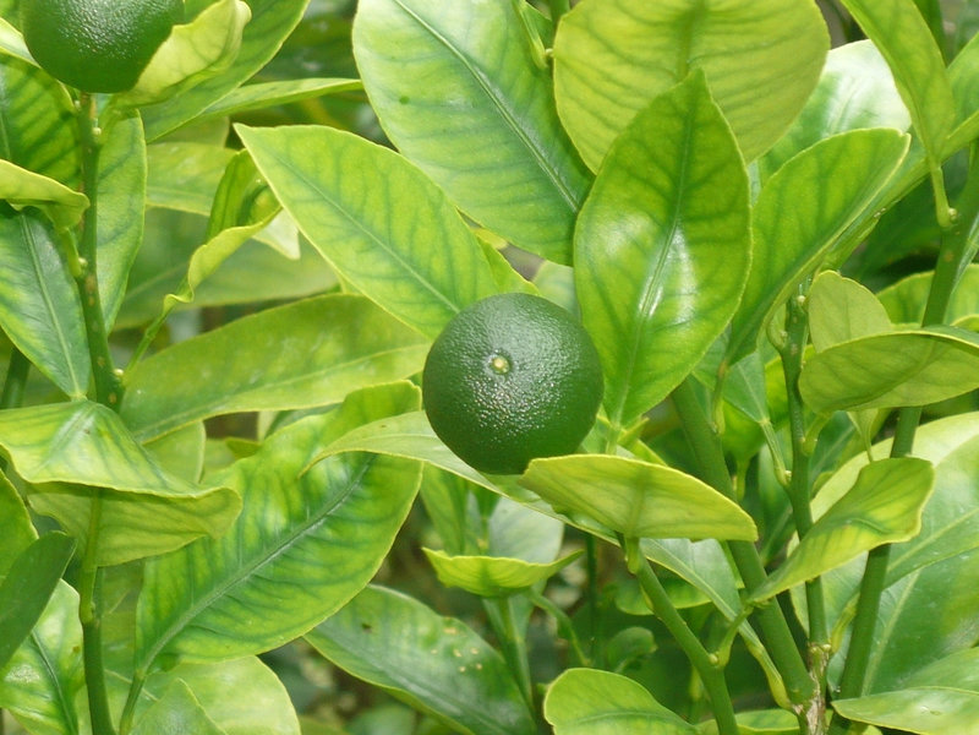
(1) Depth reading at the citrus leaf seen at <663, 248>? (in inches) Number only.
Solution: 17.9
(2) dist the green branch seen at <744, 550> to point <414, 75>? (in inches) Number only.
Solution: 5.7
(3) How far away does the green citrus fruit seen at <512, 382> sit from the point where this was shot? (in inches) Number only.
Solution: 16.7
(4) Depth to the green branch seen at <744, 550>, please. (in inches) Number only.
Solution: 19.0
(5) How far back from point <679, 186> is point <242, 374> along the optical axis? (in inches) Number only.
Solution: 5.5
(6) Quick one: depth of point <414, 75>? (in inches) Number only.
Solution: 19.2
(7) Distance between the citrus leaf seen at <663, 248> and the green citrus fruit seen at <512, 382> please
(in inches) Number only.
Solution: 2.2
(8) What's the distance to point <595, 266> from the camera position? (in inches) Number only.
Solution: 18.1
